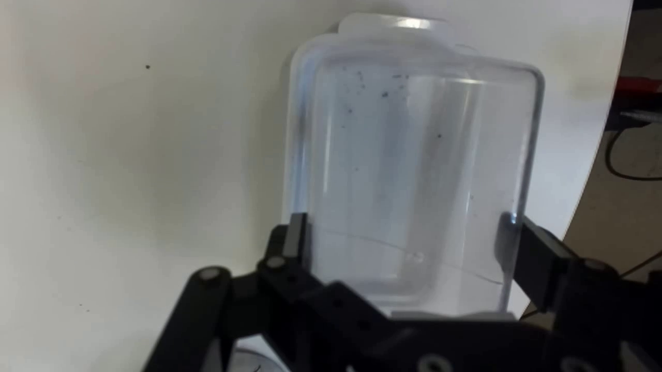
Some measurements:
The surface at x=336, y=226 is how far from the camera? Its depth is about 214 mm.
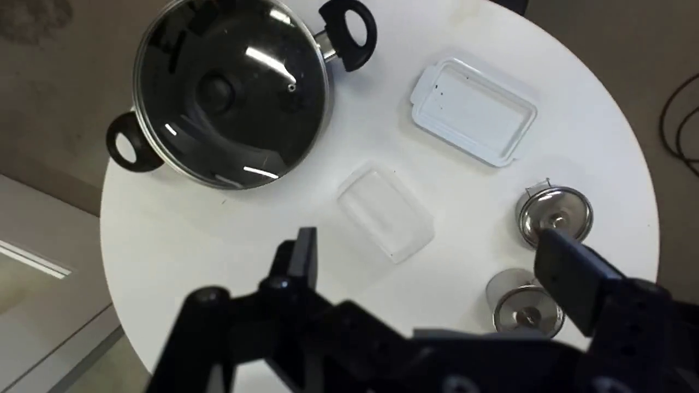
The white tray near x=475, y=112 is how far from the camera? Its depth is about 575 mm.
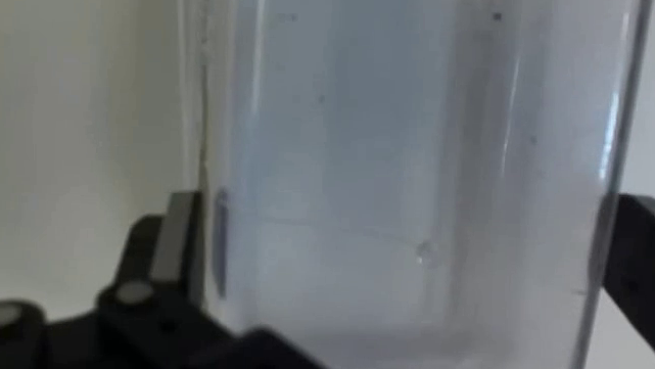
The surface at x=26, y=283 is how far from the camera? Its depth is about 224 mm.
